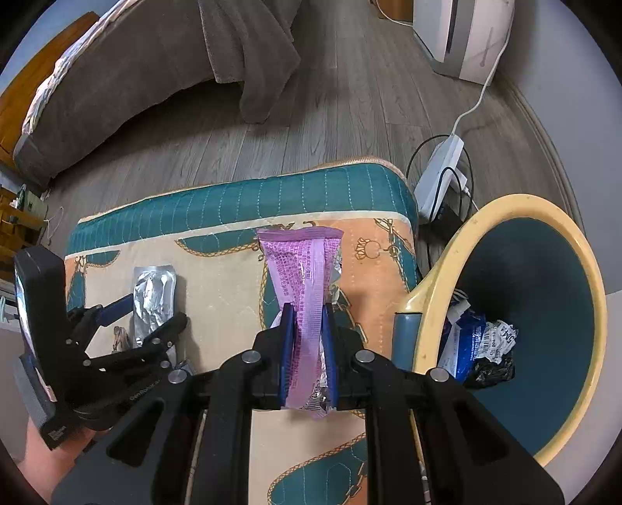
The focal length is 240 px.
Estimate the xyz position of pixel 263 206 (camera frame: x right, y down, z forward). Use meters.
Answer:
(-0.037, -0.041, 0.197)

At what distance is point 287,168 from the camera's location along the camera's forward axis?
1.652ft

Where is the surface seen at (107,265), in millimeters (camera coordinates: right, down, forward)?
(-258, 14, 228)

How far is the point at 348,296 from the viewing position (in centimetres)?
17.1

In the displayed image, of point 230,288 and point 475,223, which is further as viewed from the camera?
point 230,288

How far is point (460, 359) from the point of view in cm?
26.1

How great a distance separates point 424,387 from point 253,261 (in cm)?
15.7

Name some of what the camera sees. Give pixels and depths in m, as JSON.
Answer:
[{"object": "purple wrapper", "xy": [305, 280], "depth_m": 0.123}]

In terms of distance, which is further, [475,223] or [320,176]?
[320,176]

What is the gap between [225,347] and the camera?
0.18m

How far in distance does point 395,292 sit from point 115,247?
31.5cm

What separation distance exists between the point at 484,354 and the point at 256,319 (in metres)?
0.31

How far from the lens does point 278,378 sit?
6.7 centimetres

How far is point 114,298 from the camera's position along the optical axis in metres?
0.22

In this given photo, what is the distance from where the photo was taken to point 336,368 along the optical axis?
0.07 meters

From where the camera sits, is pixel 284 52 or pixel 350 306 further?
pixel 284 52

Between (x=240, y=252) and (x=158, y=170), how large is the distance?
0.62 m

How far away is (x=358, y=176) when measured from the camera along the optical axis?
196 mm
